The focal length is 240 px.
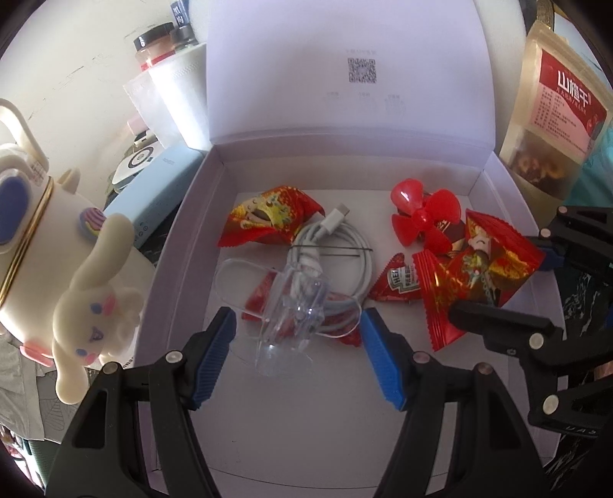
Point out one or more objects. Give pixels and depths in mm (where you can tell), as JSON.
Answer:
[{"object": "black QR code", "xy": [362, 70], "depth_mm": 121}, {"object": "propeller", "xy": [425, 218], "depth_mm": 132}, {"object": "cable", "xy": [345, 245]}]

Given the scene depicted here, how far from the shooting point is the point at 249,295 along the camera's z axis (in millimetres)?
150

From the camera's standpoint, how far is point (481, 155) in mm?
134

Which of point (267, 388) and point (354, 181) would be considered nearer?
point (267, 388)

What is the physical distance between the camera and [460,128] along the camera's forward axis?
12.7cm

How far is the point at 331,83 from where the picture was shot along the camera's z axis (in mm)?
129

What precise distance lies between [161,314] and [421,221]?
0.527 feet

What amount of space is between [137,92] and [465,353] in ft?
1.207

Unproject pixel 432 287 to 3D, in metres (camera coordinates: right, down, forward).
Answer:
(0.066, 0.021, 0.101)

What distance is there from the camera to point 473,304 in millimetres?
81

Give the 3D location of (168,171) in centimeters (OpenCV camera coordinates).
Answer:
(-12.9, -7.4, 19.9)

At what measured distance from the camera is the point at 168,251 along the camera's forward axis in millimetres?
113

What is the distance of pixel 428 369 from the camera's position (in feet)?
0.215

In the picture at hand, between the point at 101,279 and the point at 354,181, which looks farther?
the point at 354,181

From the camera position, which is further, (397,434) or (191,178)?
(191,178)

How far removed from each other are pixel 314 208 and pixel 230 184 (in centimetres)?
7.7

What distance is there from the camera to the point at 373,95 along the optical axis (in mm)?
129

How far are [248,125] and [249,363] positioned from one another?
0.159 m
